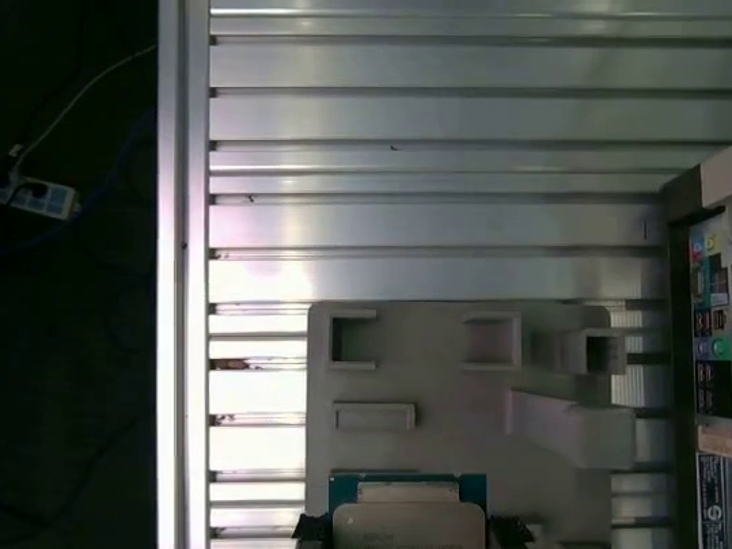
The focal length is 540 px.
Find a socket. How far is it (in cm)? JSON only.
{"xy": [56, 204], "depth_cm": 117.5}
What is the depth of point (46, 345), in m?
1.18
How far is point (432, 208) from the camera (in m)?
0.39
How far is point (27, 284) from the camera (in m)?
1.18
